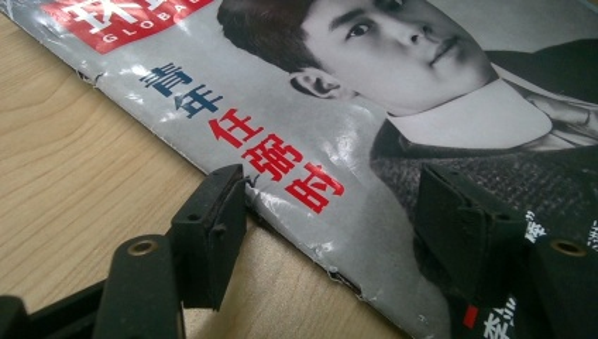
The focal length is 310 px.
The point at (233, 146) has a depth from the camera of 11.4 cm.
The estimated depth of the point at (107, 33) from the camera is 14.2 cm.
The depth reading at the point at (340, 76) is 13.9 cm.
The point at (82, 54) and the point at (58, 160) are 4.9 cm apart.
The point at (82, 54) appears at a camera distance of 13.2 cm.
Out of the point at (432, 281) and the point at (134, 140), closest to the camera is the point at (432, 281).
